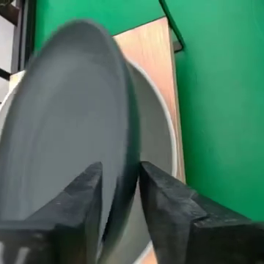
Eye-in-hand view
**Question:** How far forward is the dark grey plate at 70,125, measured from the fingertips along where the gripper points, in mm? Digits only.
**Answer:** 78

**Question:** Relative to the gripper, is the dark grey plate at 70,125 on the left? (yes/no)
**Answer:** Yes

